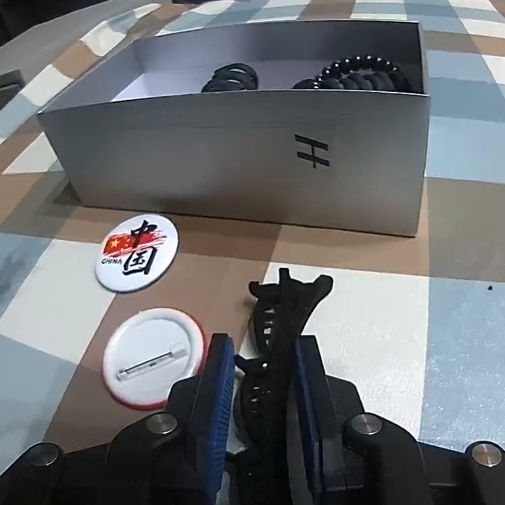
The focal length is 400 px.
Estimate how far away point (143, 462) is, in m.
0.065
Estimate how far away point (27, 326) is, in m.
0.160
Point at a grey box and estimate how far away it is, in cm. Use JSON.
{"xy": [134, 132], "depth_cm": 16.1}
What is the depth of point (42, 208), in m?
0.225
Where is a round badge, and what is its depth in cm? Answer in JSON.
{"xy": [138, 251], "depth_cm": 17.1}
